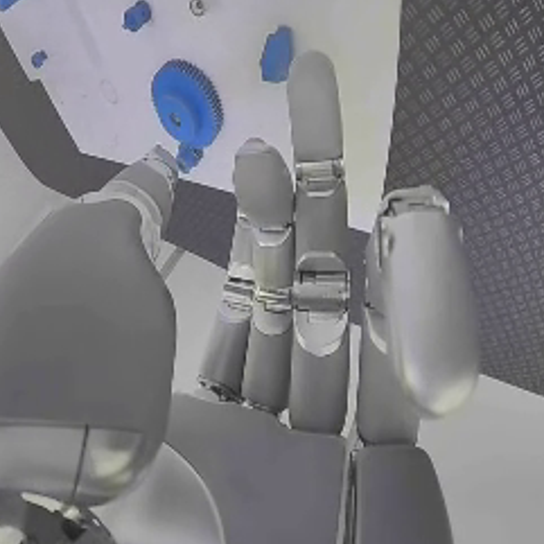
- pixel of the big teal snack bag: Not in view
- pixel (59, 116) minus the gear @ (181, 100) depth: 0.125 meters
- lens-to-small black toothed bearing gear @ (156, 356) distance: Small black toothed bearing gear not visible
